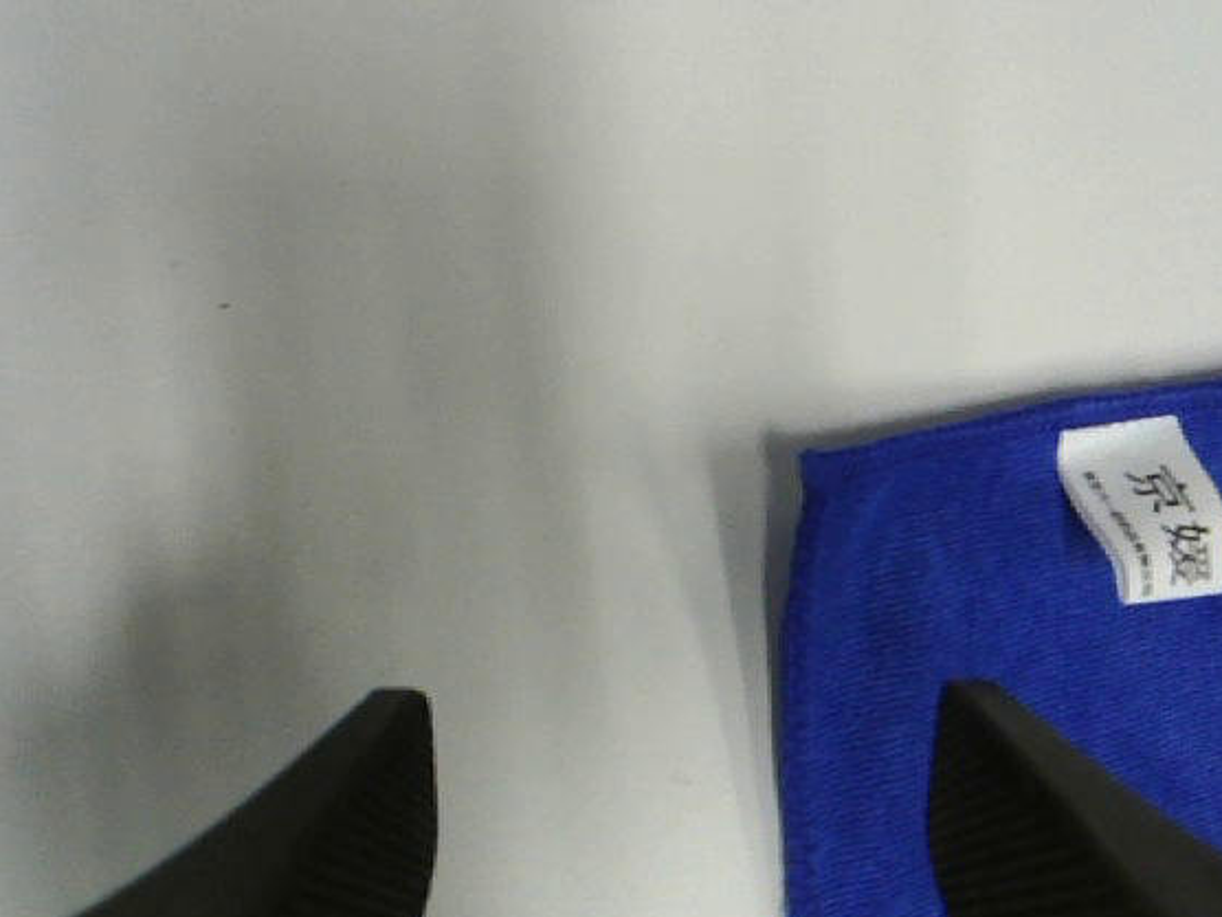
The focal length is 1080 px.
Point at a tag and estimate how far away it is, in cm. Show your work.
Location: (1143, 506)
Edges: (1109, 425), (1195, 596)
Span in the image = √((1195 − 1109)² + (596 − 425)²) = 191 px
Real span ≈ 3.3 cm
Depth = focal length × real span ÷ span in the image = 1080 × 3.3 ÷ 191 = 18.7 cm
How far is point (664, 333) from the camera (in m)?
0.17
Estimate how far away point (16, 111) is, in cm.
14.3
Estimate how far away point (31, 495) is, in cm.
14.4
